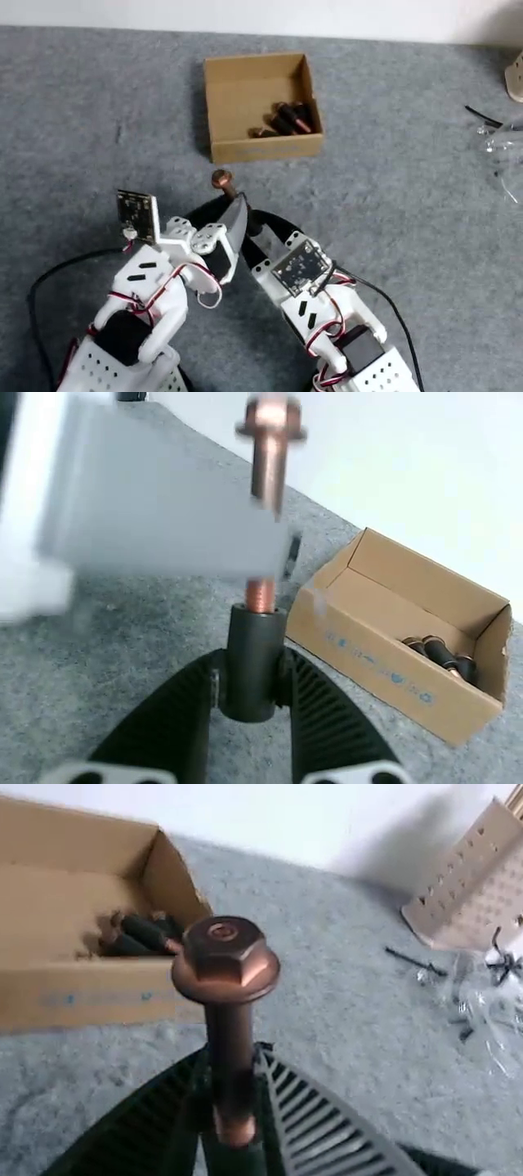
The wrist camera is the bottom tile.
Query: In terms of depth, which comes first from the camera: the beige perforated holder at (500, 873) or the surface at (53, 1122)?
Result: The surface at (53, 1122).
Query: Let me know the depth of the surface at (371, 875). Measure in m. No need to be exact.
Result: Around 0.65 m.
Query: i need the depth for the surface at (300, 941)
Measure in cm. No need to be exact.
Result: Around 47 cm.
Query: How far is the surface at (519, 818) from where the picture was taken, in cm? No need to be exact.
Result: Around 53 cm.
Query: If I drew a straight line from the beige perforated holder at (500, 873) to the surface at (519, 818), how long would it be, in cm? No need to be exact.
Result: Around 6 cm.
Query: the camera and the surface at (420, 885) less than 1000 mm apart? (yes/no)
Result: Yes.
